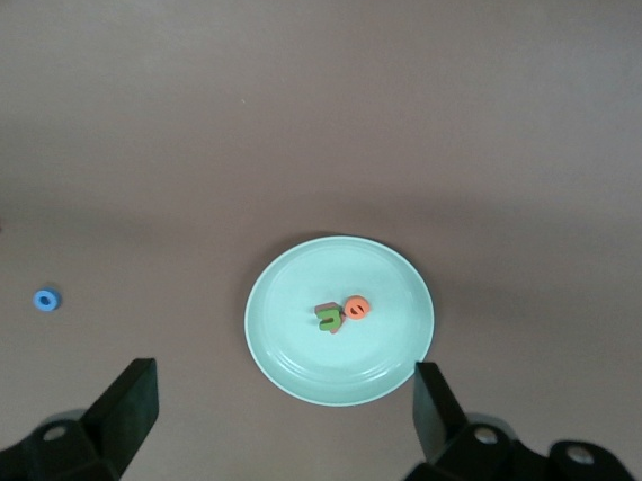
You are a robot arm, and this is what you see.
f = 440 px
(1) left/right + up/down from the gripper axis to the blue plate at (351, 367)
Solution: 52 mm right / 155 mm down.
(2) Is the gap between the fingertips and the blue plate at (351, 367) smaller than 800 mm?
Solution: Yes.
